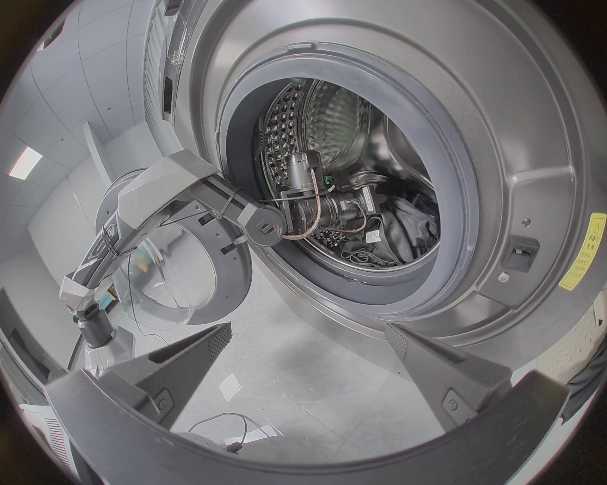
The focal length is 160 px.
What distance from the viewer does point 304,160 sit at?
0.220 m

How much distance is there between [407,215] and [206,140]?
0.373 meters

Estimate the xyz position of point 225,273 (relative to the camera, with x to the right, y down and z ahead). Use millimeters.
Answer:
(-181, 73, 352)

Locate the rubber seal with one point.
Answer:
(454, 190)

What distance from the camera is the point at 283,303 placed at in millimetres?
708

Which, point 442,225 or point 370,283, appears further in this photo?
point 370,283

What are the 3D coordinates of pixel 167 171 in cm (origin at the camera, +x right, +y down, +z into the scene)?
(-16.5, -8.5, 15.3)

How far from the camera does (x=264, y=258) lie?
38.6 cm

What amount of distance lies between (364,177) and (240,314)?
0.788 m

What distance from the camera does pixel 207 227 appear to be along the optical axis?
0.295 metres

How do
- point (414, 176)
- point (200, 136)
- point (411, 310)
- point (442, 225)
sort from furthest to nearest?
point (414, 176) > point (200, 136) > point (411, 310) > point (442, 225)

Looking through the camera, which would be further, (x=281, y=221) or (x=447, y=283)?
(x=281, y=221)

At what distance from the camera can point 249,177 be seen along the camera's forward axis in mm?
266

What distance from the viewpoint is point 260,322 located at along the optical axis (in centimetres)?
66.5

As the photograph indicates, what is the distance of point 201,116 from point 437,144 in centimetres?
27.7

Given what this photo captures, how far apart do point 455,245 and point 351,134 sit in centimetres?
36.0

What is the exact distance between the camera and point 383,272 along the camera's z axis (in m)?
0.250

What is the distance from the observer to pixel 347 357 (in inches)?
16.89
